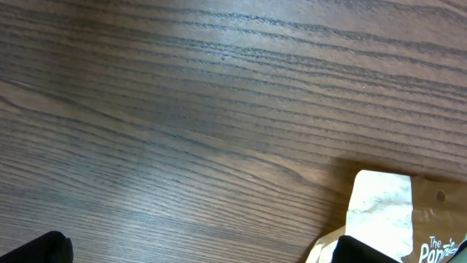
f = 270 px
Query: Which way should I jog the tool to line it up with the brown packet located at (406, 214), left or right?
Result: right
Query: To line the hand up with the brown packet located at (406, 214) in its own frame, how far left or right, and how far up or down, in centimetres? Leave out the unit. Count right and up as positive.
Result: 13.9, -4.5
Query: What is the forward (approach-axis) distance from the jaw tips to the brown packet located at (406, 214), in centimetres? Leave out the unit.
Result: 7.3
